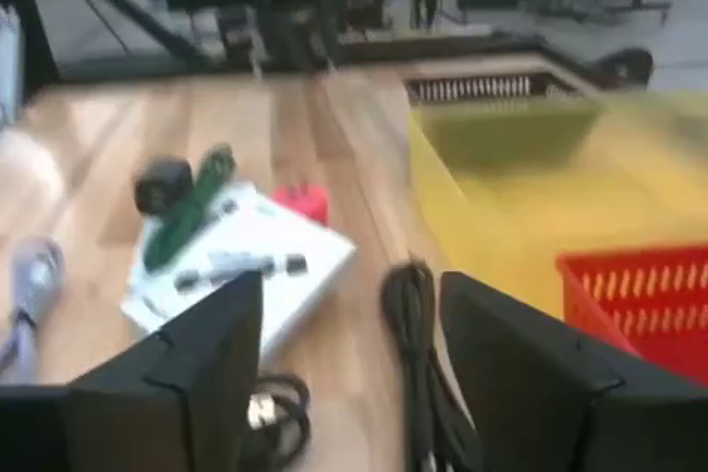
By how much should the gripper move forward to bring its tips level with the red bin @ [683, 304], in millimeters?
123 millimeters.
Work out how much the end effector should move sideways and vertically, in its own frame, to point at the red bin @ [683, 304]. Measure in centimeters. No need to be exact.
19 centimeters right / 8 centimeters down.
